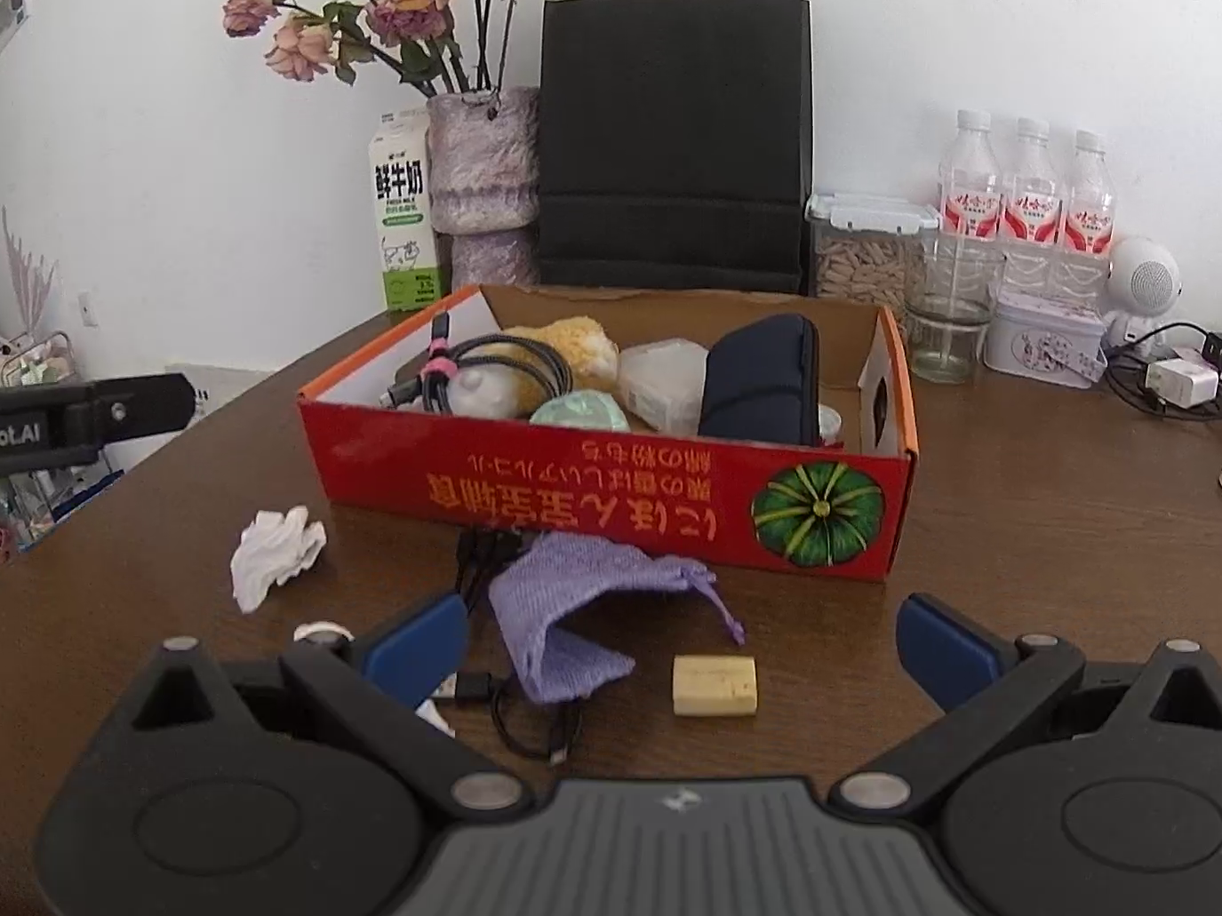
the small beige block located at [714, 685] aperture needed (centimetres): 3.2
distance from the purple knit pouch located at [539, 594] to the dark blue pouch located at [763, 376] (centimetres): 17.8
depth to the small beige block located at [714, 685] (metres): 0.235
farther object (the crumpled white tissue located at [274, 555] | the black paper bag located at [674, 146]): black paper bag
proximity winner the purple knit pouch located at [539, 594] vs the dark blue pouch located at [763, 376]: purple knit pouch
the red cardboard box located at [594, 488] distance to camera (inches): 12.0
